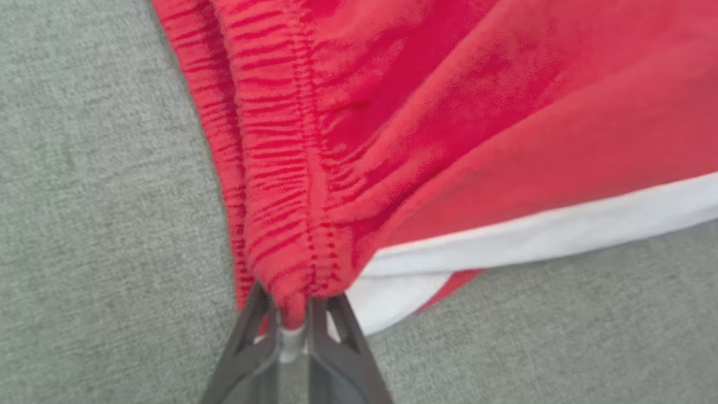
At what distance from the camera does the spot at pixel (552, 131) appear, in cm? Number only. 12.9
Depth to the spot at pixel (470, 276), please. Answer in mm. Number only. 125
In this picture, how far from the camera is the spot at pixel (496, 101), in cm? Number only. 13.3
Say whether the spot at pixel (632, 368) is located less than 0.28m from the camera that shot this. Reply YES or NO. YES
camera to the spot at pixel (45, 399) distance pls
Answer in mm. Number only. 87
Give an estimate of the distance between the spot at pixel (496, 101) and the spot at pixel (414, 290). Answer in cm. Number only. 5.5
